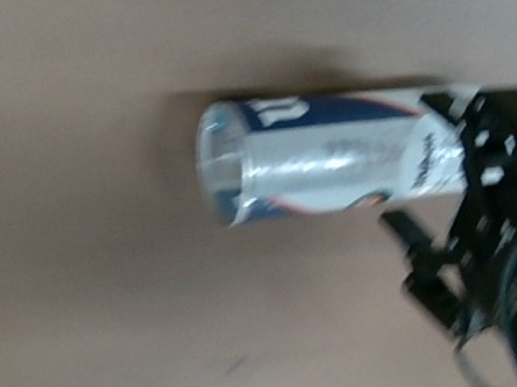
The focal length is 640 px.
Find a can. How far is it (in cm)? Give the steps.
Pixel: (289, 154)
Endpoints: (335, 96), (344, 209)
Size in pixels = sqrt((344 - 335)**2 + (209 - 96)**2) = 113 px
True size ~ 6.9 cm
Depth = focal length * true size / size in pixels = 640 * 6.9 / 113 = 39.1 cm
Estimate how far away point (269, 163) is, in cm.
35.9
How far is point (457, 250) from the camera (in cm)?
34.8
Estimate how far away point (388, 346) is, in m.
0.595
